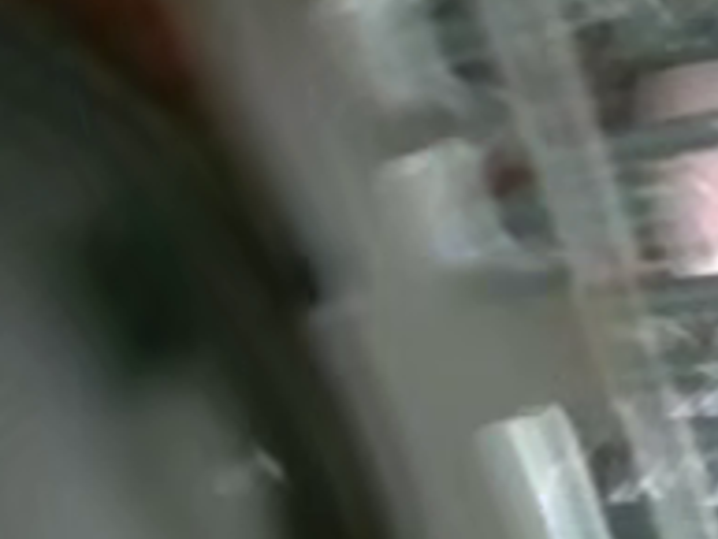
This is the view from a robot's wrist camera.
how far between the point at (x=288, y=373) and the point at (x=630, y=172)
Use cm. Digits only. 13.9
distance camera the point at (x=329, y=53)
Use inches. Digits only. 11.5
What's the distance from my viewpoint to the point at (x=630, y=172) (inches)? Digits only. 15.2
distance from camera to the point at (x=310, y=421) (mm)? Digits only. 321
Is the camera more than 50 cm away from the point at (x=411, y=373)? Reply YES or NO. NO
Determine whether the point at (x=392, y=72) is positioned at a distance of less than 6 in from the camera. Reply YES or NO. NO
